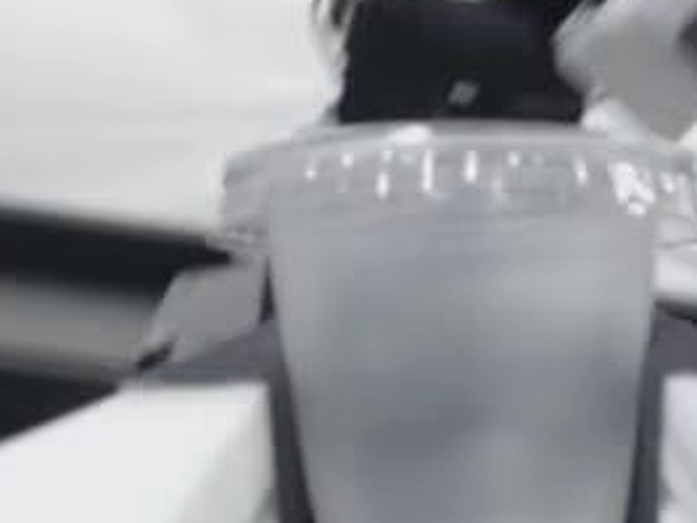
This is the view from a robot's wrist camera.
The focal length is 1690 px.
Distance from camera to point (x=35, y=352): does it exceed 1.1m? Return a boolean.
false
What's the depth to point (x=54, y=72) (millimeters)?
837mm
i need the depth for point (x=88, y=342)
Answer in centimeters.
64.1cm
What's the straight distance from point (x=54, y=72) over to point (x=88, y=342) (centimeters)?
23.6cm
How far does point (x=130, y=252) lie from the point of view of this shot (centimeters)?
71.9cm
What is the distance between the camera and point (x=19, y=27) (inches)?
32.6in
